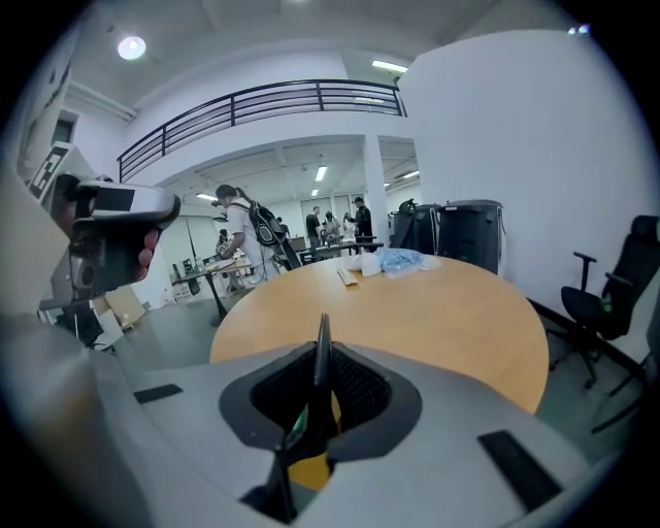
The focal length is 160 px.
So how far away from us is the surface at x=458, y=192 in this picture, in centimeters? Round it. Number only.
162
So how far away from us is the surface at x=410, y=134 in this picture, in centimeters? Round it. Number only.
208
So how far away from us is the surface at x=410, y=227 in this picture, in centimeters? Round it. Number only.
133
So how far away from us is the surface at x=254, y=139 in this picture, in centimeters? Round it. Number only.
180
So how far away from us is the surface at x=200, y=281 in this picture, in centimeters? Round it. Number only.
381
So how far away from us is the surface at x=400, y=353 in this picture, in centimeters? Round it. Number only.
24
